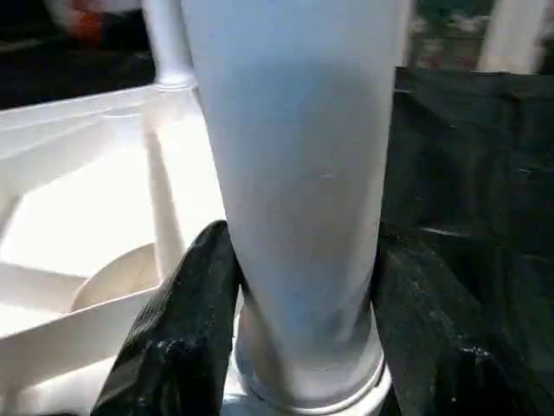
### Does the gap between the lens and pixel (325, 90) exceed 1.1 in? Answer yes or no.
Yes.

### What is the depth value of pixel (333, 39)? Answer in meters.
0.048 m.

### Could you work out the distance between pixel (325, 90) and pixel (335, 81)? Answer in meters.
0.002 m.

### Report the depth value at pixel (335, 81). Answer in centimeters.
5.0 cm.

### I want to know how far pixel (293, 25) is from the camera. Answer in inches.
1.8 in.

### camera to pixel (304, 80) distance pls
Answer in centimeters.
5.0 cm.

